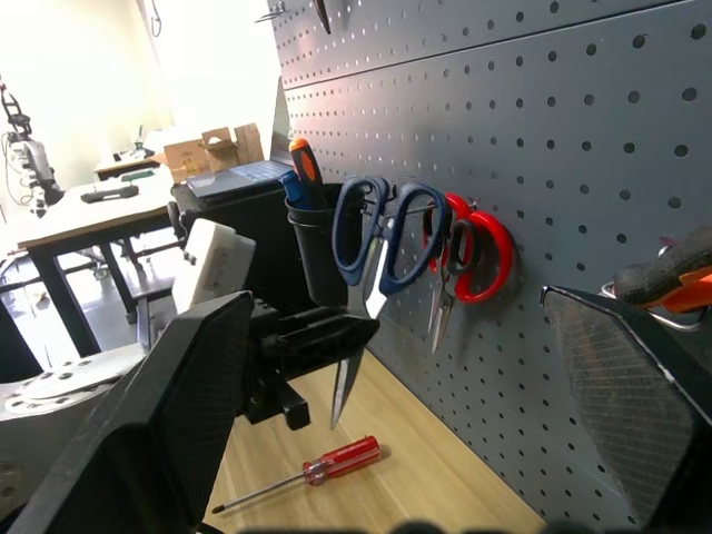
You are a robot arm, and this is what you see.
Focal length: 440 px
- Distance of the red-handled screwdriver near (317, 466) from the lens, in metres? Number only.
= 0.453
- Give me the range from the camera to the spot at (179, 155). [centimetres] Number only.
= 141.1
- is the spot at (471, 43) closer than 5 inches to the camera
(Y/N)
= N.
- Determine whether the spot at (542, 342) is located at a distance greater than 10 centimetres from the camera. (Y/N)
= Y.
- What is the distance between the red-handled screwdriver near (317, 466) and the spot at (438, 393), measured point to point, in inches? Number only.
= 5.9
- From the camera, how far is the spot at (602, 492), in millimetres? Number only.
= 300
